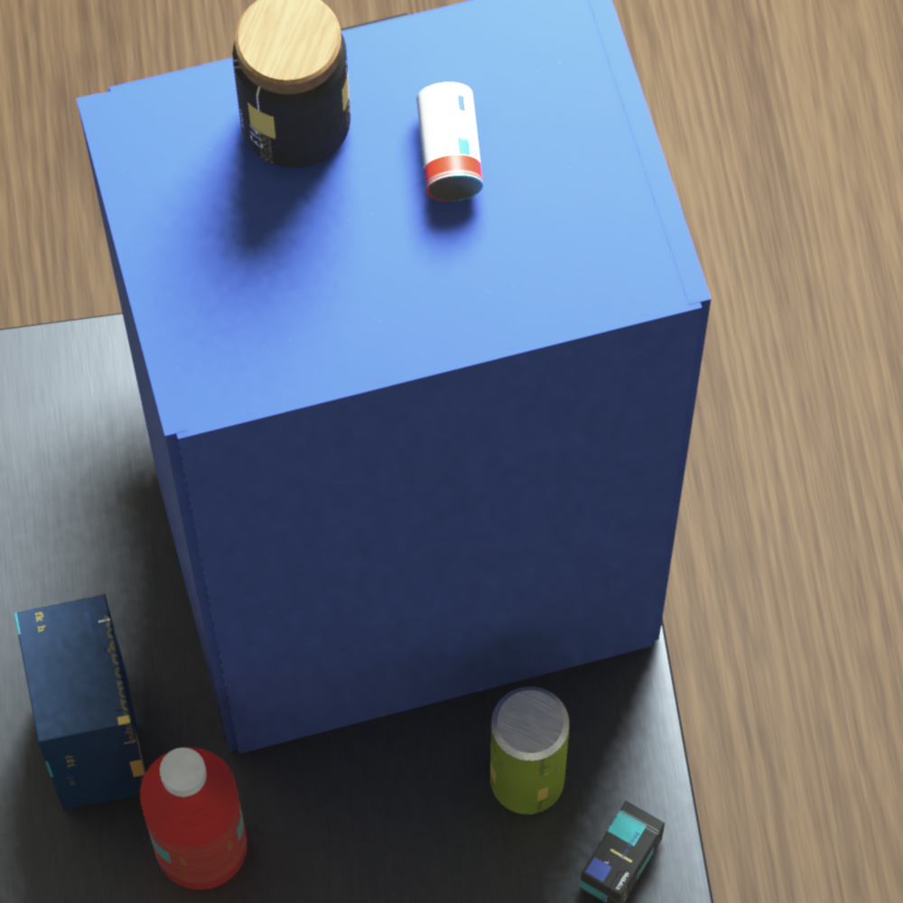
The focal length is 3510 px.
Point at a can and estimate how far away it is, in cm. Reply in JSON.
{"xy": [528, 749], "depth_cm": 238.0}
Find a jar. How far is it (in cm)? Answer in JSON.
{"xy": [292, 81], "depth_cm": 195.3}
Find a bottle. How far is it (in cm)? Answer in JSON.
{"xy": [194, 817], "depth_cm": 235.4}
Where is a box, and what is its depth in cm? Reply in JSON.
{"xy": [622, 854], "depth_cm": 244.6}
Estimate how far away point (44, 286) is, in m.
3.33
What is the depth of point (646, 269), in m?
2.02
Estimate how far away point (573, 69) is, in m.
2.07
